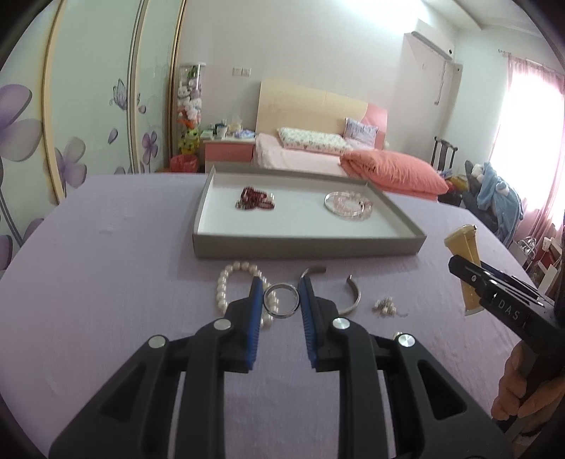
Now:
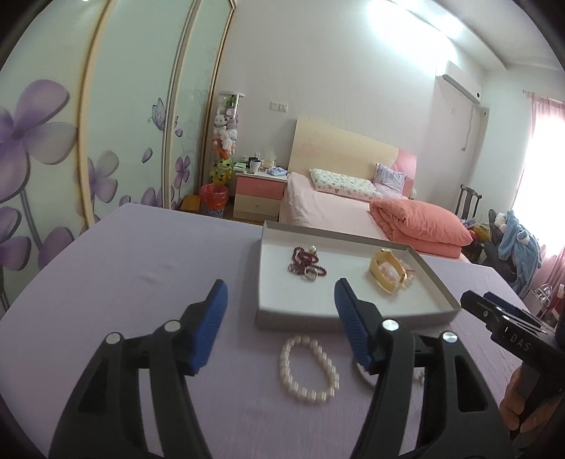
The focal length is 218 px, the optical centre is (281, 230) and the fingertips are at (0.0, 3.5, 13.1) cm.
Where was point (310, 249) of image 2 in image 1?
[259, 187]
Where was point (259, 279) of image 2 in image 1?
[201, 211]
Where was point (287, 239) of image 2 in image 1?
[237, 180]
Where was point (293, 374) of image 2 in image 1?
[229, 298]
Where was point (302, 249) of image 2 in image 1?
[251, 187]
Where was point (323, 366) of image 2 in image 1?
[263, 289]
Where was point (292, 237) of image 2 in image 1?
[243, 178]
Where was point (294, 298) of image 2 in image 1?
[236, 224]
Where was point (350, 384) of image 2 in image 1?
[294, 311]
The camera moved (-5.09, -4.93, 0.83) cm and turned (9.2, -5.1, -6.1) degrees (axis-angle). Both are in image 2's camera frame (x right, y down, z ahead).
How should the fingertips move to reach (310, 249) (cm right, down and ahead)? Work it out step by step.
In image 1: (259, 187)
Lens distortion: small
Corrected for the turn = (259, 187) rotated by (-9.2, 5.1, 6.1) degrees = (281, 222)
Disparity in x = 281 − 310 = -29 px
Pixels from centre = 281 − 281 = 0 px
Depth = (focal length × move right − pixels from centre × move ahead) ÷ disparity = (218 × (-5.09) − 0 × 0.83) ÷ (-29) = (-1109.62 − 0) ÷ (-29) = -1109.62 ÷ (-29) = 38.3 cm
Right of the camera = (x − centre x) × depth ÷ focal length = (310 − 281) × 38.3 ÷ 218 = 5.1 cm
Down from the camera = (y − centre y) × depth ÷ focal length = (249 − 230) × 38.3 ÷ 218 = 3.3 cm
Offset = (right, down, depth) − fingertips = (5.1, 3.3, 38.3) − (0.0, 3.5, 13.1) = (5.1, -0.2, 25.2) cm
Is that point where the fingertips would close? no
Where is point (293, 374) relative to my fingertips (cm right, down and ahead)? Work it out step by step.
In image 1: (229, 298)
Lens distortion: too large to triangulate
Depth by eye ≈ 17.9 cm
Right of the camera ≈ 1.1 cm
Down from the camera ≈ 14.1 cm
Offset = (right, down, depth) − fingertips = (1.1, 14.1, 17.9) − (0.0, 3.5, 13.1) = (1.1, 10.6, 4.8) cm
Is that point where the fingertips would close? no
